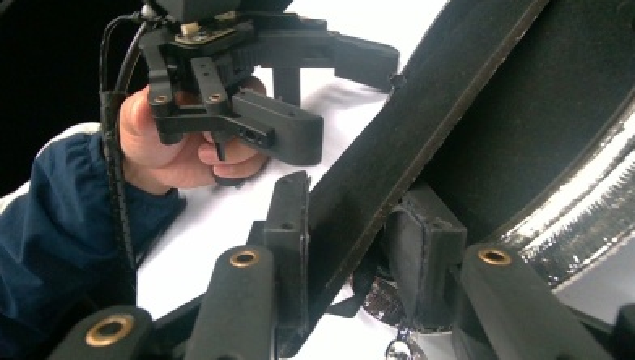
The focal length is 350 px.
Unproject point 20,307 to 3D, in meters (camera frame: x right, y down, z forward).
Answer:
(-0.229, 0.098, 0.269)

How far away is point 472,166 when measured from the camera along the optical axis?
0.097 meters

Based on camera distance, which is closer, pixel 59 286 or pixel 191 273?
pixel 191 273

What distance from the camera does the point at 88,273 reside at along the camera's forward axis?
0.282m

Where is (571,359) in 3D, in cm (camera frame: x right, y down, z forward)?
(3.3, 2.3, 4.5)

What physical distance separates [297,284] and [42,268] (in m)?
0.287

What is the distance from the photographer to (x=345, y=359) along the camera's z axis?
12.7 centimetres

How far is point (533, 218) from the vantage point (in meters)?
0.075

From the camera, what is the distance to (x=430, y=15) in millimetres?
232

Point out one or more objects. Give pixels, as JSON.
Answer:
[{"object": "black stand", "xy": [428, 114]}]

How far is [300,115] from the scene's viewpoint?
0.138 m

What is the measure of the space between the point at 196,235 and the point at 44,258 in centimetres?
12.0

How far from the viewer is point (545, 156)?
8.3cm

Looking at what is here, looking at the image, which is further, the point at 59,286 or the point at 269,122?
the point at 59,286

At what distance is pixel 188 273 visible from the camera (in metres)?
0.236

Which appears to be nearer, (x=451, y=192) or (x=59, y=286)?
(x=451, y=192)

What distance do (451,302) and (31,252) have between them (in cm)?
30.8

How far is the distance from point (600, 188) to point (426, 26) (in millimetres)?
189
